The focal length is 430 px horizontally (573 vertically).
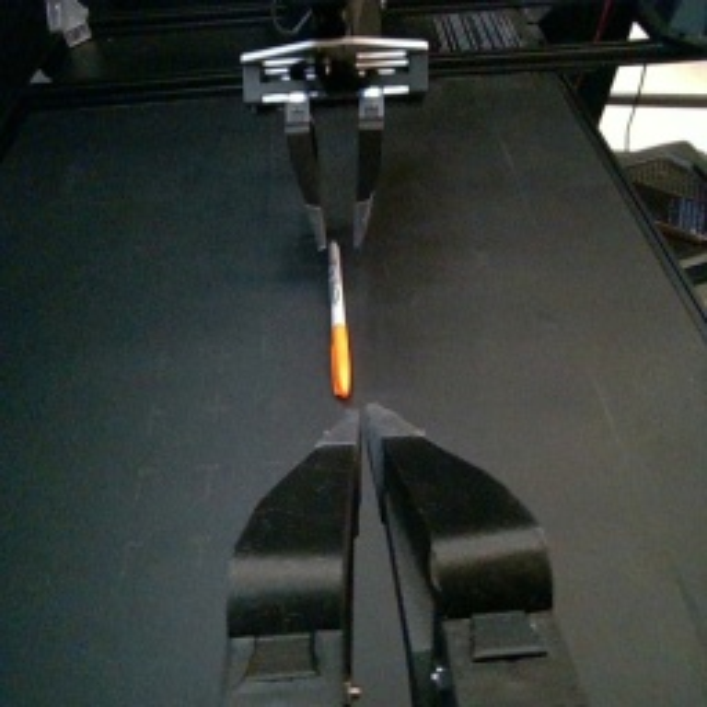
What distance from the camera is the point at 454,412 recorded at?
34.4 cm

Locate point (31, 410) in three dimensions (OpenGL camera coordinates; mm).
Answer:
(-263, -32, -350)

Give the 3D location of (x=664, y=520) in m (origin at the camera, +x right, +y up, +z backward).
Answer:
(0.218, -0.085, -0.300)

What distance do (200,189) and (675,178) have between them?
32.27 inches

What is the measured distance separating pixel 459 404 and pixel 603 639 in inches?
5.86

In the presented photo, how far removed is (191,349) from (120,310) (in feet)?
0.277

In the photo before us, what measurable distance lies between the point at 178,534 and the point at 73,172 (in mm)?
392

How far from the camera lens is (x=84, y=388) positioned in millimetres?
360

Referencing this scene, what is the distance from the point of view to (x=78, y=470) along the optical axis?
32.4 cm

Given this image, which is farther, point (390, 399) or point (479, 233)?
point (479, 233)

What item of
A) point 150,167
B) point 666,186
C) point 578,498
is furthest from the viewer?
point 666,186

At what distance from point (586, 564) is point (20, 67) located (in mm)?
794

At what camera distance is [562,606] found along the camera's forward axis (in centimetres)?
27.4

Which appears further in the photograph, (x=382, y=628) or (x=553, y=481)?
(x=553, y=481)

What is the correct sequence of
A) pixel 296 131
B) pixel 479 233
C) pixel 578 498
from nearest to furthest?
pixel 578 498 < pixel 296 131 < pixel 479 233

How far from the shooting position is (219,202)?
0.475 m

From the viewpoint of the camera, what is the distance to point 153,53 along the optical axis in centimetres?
65.6

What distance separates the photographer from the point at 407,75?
1.156 ft

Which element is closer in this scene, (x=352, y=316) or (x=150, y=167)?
(x=352, y=316)

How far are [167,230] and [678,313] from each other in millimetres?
503

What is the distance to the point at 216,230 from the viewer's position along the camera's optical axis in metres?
0.453

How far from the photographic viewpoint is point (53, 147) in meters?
0.534

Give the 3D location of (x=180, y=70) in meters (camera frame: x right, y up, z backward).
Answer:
(-0.252, 0.316, -0.626)
